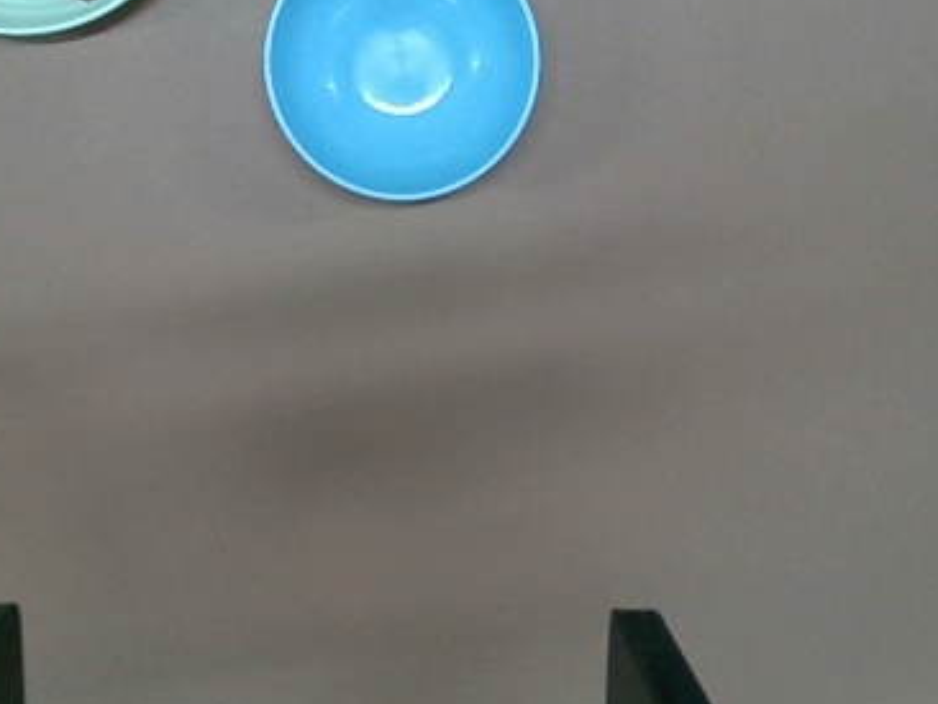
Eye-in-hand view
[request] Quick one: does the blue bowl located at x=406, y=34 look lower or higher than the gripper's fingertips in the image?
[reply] higher
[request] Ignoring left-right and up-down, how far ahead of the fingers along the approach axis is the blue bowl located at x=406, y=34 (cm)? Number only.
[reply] 37.1
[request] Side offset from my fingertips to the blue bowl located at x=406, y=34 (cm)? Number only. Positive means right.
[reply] +2.2
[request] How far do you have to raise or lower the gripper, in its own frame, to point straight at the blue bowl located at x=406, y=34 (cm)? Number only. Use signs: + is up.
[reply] +14.7
